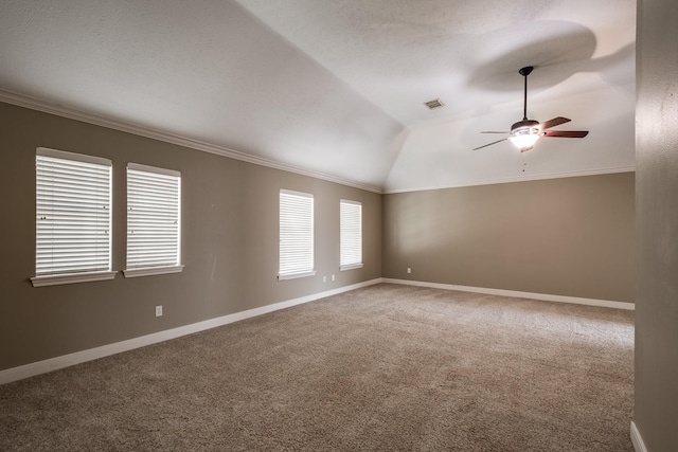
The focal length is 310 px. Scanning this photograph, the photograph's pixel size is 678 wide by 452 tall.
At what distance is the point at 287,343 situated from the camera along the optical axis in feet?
12.7

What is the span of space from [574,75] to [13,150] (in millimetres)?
6495

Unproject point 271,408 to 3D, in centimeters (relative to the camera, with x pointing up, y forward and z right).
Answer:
(-144, 244, -53)

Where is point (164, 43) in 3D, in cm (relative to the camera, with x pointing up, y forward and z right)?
(174, 296, -167)

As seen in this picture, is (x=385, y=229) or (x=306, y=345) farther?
(x=385, y=229)

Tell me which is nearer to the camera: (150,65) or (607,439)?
(607,439)

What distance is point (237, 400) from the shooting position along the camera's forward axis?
2.55 metres

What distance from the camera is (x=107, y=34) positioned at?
8.92ft

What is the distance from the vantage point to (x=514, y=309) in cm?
559

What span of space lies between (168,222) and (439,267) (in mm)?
6041

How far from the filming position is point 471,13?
2859 mm

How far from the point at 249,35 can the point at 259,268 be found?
3.40 m

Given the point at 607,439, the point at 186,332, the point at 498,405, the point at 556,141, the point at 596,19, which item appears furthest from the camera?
the point at 556,141

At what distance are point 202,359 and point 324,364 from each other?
4.42ft

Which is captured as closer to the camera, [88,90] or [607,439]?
[607,439]

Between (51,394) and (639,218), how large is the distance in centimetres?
470

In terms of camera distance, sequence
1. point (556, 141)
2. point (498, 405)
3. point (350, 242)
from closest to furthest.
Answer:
1. point (498, 405)
2. point (556, 141)
3. point (350, 242)

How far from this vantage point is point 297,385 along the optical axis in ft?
9.20

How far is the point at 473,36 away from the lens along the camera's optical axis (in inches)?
126

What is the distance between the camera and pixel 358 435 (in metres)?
2.11

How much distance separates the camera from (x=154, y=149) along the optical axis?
3973 millimetres

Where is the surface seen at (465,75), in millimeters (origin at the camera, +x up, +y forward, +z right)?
(1963, 4031, 1652)

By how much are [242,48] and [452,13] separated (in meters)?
2.12
